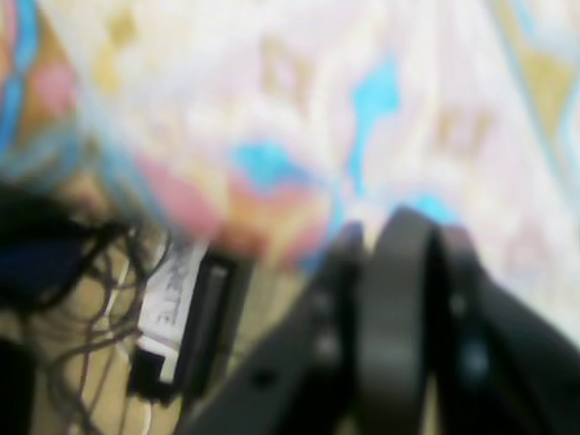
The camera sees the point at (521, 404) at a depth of 78 millimetres.
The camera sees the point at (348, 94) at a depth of 174 millimetres.
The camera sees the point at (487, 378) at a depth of 86 millimetres.
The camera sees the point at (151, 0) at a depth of 181 millimetres.
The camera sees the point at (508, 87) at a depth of 165 millimetres.
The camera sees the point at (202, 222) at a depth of 186 millimetres.
